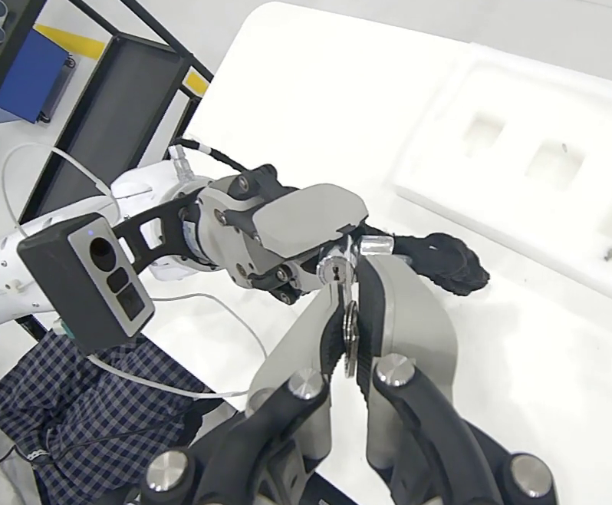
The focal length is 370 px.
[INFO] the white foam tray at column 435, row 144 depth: 0.446 metres
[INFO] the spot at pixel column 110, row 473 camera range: 0.666 metres
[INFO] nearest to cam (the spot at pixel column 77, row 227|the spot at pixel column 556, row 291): the spot at pixel column 77, row 227
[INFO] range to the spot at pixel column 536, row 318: 0.378 metres
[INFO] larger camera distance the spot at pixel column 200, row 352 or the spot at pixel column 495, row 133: the spot at pixel column 200, row 352
